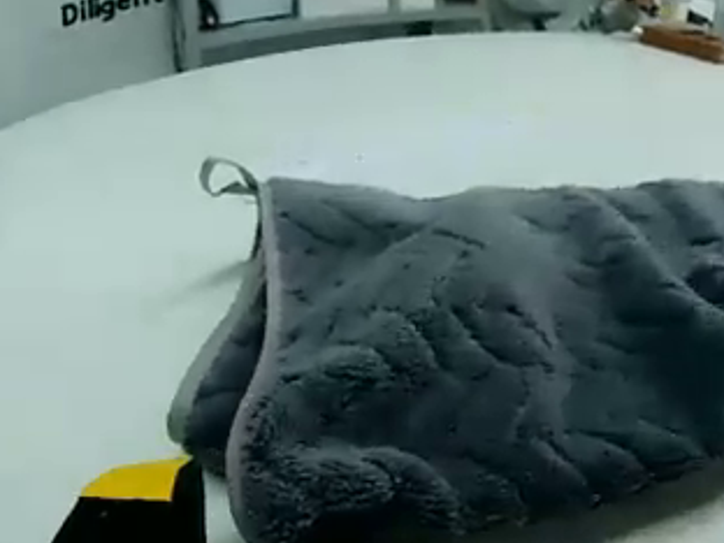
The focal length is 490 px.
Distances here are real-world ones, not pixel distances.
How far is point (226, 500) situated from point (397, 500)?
0.073 metres

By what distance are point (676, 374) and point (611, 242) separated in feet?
0.213

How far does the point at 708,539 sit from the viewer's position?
0.112 metres

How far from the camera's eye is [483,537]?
5.22 inches

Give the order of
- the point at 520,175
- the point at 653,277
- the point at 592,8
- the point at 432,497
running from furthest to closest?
the point at 592,8, the point at 520,175, the point at 653,277, the point at 432,497

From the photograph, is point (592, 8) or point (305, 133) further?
point (592, 8)

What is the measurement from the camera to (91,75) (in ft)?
6.649

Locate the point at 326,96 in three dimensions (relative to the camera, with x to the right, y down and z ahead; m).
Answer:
(-0.049, -0.205, 0.561)

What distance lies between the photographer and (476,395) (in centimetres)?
13.2

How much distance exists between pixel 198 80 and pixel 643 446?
2.586 ft

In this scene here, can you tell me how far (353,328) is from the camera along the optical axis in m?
0.146

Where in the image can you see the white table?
[5, 321]

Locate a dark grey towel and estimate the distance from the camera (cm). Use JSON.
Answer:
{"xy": [518, 332], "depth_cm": 14.5}

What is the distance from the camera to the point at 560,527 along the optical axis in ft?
0.426

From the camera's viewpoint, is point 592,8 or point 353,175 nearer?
point 353,175

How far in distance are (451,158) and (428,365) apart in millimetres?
272

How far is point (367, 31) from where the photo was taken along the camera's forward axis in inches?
98.99

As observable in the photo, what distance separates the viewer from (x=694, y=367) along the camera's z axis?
0.426 ft

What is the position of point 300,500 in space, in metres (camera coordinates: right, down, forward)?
(-0.016, 0.050, 0.102)
